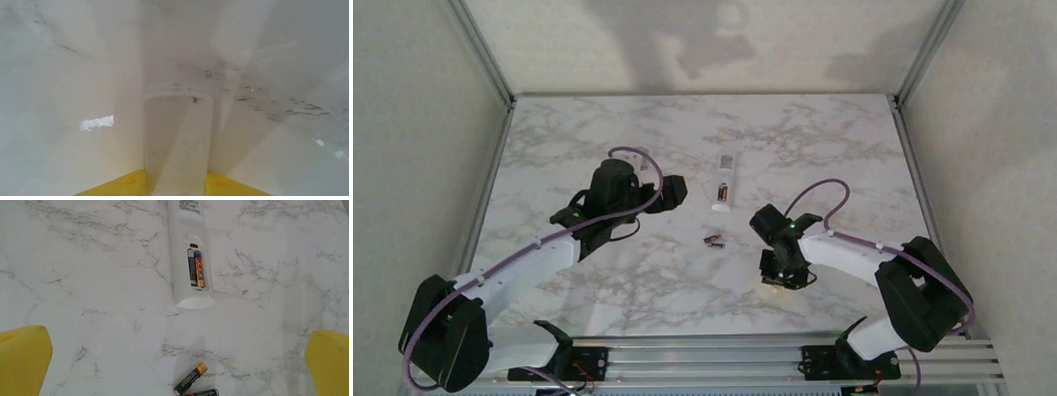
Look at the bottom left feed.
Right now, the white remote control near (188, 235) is 0.225 meters from the gripper tips.
